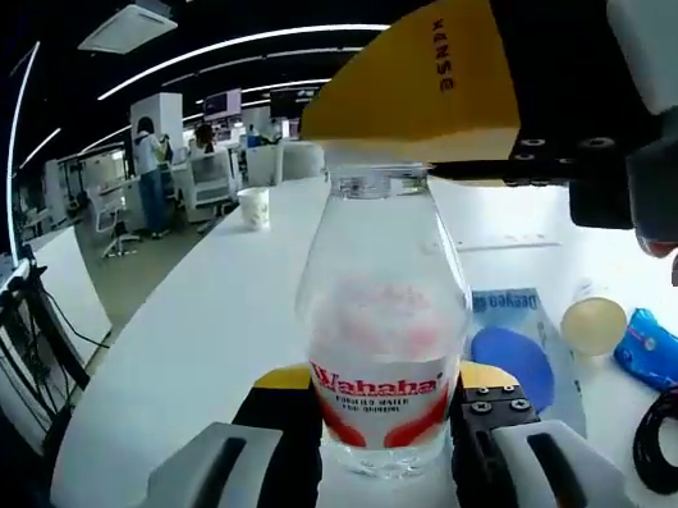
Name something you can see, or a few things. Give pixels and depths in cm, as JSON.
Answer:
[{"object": "pale blue packet", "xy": [511, 306], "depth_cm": 24.1}, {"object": "desk", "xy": [197, 332], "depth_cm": 27.9}]

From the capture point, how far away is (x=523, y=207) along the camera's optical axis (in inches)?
24.18

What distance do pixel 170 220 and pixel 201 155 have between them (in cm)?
109.5

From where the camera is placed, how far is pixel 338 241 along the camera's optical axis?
6.4cm

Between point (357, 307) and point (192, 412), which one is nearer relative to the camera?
point (357, 307)

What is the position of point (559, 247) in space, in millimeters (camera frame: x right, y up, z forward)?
(418, 11, 392)

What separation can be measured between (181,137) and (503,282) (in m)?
4.209

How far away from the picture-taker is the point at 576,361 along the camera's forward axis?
17.5 centimetres

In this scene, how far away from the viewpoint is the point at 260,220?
552 mm

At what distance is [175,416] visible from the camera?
0.571 feet

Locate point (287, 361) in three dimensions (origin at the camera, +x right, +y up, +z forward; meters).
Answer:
(-0.051, -0.100, 0.239)

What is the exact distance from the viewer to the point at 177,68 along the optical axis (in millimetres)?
3119

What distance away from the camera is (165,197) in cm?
271.1

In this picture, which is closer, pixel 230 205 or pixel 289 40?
pixel 230 205

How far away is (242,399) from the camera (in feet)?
0.650

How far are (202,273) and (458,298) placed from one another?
0.431 metres

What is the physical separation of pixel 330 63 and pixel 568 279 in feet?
15.857
